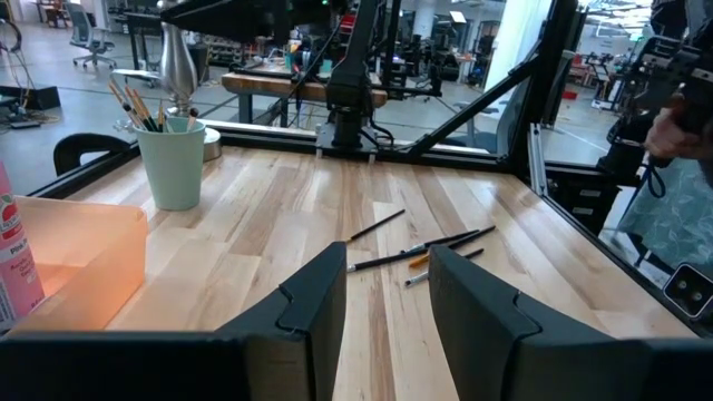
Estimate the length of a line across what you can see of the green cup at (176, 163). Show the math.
Actual size ≈ 6.7 cm
Edge pixels: (147, 172), (201, 156)
Size in the image = √((201 - 147)² + (172 - 156)²) = 56 px
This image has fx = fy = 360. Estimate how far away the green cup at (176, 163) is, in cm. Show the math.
Distance from the camera = focal length · actual size / size in the image = 360 · 6.7 / 56 = 43.1 cm
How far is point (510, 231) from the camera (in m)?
0.54
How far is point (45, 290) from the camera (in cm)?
32.5
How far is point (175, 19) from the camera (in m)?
0.38
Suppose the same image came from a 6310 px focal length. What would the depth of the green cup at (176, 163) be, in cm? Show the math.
Distance from the camera = focal length · actual size / size in the image = 6310 · 6.7 / 56 = 754.9 cm
